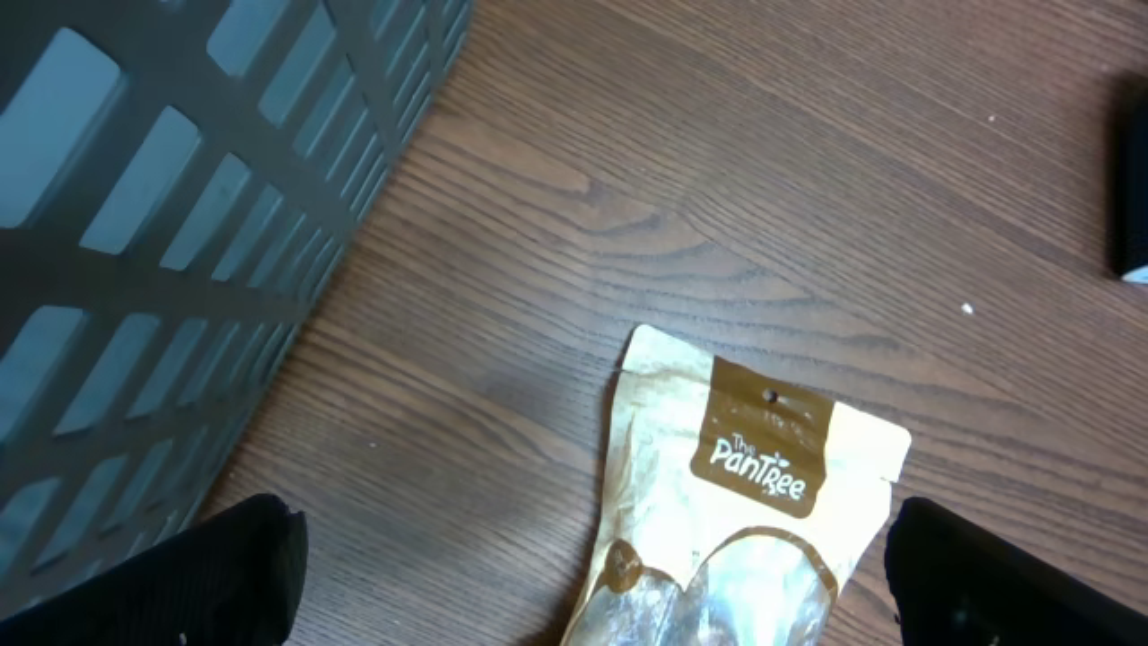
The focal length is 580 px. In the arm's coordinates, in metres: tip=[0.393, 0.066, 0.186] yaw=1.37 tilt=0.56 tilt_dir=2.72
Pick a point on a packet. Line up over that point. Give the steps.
Packet: at (756, 467)
Spot straight below the gripper: (521, 427)
Offset right in the picture ≈ 0.111 m
Offset up in the picture ≈ -0.017 m
Picture right, in the arm's axes = (cos(yaw), sin(yaw)) = (cos(1.37), sin(1.37)) = (0.199, 0.980)
Picture up, in the arm's axes = (-sin(yaw), cos(yaw)) = (-0.980, 0.199)
Move = offset right * picture right + offset up * picture up = 0.111 * (0.199, 0.980) + (-0.017) * (-0.980, 0.199) = (0.039, 0.105) m
Target = tip + move = (0.393, 0.066) + (0.039, 0.105) = (0.432, 0.171) m
Length of the move = sqrt(0.039^2 + 0.105^2) = 0.112 m
Lined up already (within 0.02 m)? 0.112 >= 0.02, so no
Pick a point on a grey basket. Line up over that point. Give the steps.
Grey basket: at (208, 117)
Spot straight below the gripper: (521, 427)
Offset right in the picture ≈ -0.069 m
Offset up in the picture ≈ 0.074 m
Picture right, in the arm's axes = (cos(yaw), sin(yaw)) = (cos(1.37), sin(1.37)) = (0.199, 0.980)
Picture up, in the arm's axes = (-sin(yaw), cos(yaw)) = (-0.980, 0.199)
Move = offset right * picture right + offset up * picture up = -0.069 * (0.199, 0.980) + 0.074 * (-0.980, 0.199) = (-0.086, -0.053) m
Target = tip + move = (0.393, 0.066) + (-0.086, -0.053) = (0.307, 0.013) m
Length of the move = sqrt((-0.086)^2 + (-0.053)^2) = 0.101 m
Lined up already (within 0.02 m)? 0.101 >= 0.02, so no
